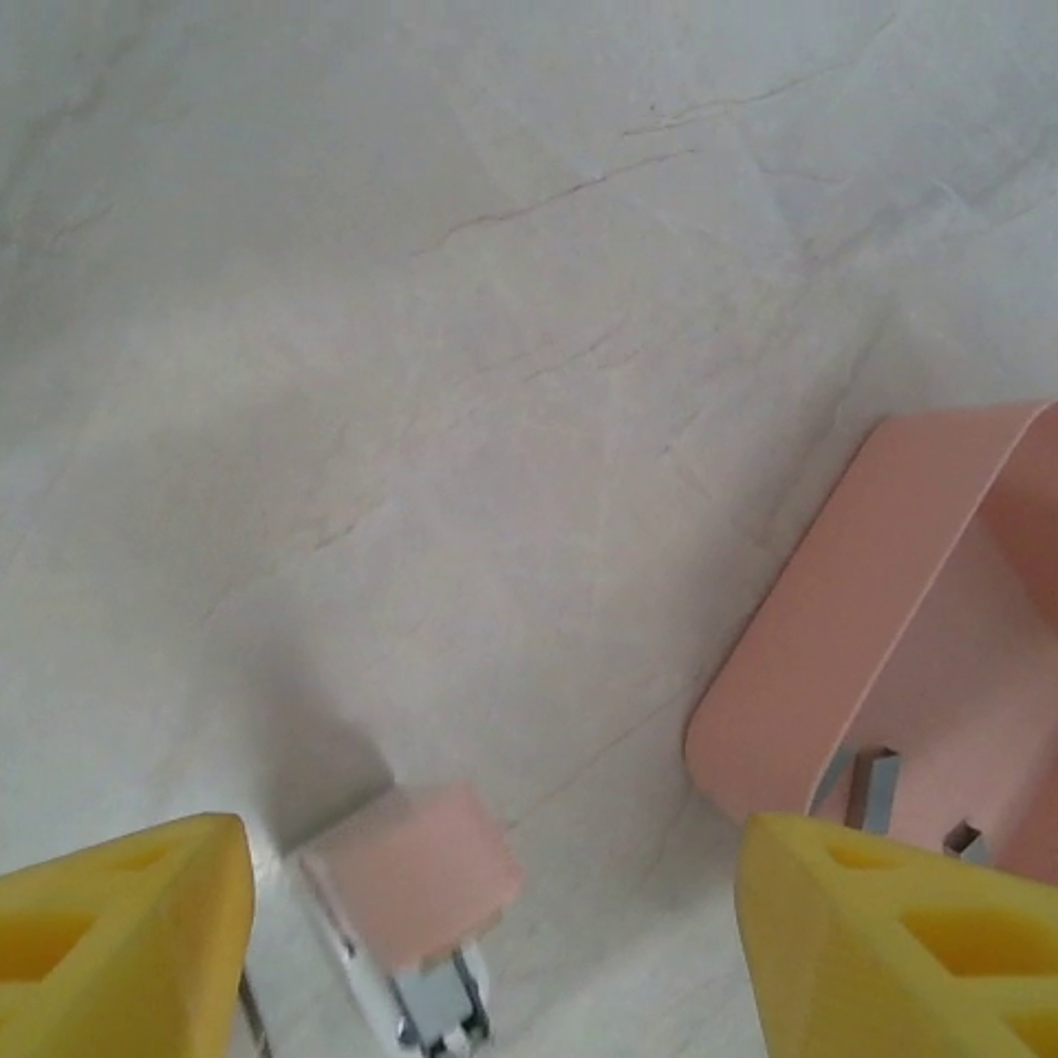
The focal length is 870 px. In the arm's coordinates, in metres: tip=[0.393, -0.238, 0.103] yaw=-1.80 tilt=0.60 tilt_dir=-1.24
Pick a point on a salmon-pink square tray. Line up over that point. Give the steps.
Salmon-pink square tray: at (1030, 552)
Going straight down, the gripper lands at: (428, 801)
Error right in the picture ≈ 0.226 m
Error up in the picture ≈ 0.002 m
Picture right, in the arm's axes = (cos(yaw), sin(yaw)) = (cos(-1.80), sin(-1.80)) = (-0.227, -0.974)
Picture up, in the arm's axes = (-sin(yaw), cos(yaw)) = (0.974, -0.227)
Move = error right × picture right + error up × picture up = 0.226 × (-0.227, -0.974) + 0.002 × (0.974, -0.227) = (-0.049, -0.221) m
Target = tip + move = (0.393, -0.238) + (-0.049, -0.221) = (0.344, -0.459) m
Distance to move = √((-0.049)² + (-0.221)²) = 0.226 m
Lined up before moving (within 0.02 m)? 0.226 ≥ 0.02, so no
